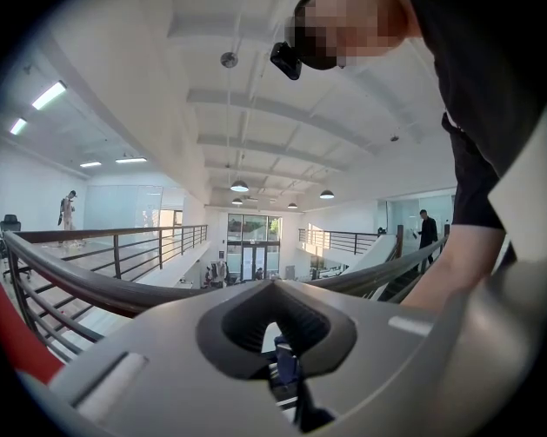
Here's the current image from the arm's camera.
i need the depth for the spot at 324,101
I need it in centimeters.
204.9cm

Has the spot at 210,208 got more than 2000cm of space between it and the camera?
no

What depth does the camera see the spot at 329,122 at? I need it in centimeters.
263.5cm

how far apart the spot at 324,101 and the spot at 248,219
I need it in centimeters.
642.8cm

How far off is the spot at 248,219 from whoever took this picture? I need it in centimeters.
745.1cm

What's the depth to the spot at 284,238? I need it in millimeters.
7868mm

